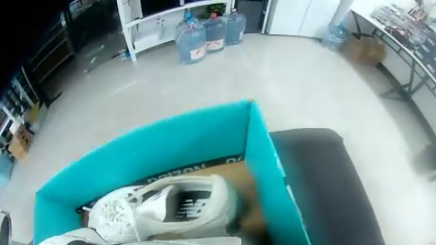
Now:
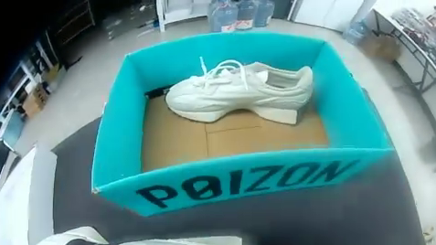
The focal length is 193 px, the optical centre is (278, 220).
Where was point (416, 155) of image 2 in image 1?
[409, 167]
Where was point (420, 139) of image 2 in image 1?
[413, 148]
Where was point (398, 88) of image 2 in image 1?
[385, 94]
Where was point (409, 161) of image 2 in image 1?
[403, 176]
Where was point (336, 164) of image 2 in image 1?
out of view
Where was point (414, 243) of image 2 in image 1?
out of view
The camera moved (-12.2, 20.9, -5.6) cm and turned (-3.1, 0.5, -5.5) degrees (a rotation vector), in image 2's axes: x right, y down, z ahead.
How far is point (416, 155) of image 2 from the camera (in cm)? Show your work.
Same point in image 1: (409, 167)
Lens distortion: too large to triangulate
Depth by eye ~ 157.8 cm
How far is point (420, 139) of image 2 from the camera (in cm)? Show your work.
Same point in image 1: (413, 148)
Lens distortion: too large to triangulate
Depth by eye ~ 165.6 cm
